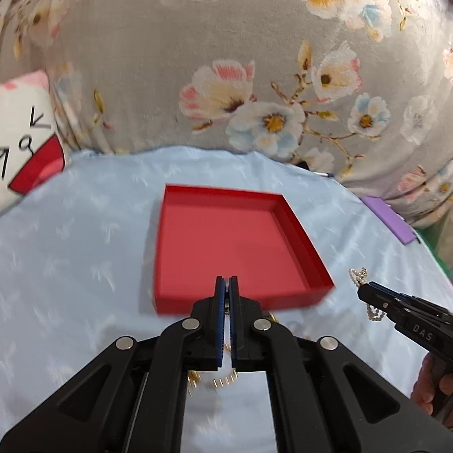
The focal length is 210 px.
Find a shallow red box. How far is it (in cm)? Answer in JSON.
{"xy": [246, 235], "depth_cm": 39.7}
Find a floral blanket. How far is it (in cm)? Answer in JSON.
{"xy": [374, 93], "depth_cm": 43.5}
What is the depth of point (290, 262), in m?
0.364
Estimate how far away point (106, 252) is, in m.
0.297
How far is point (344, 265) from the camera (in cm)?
38.5
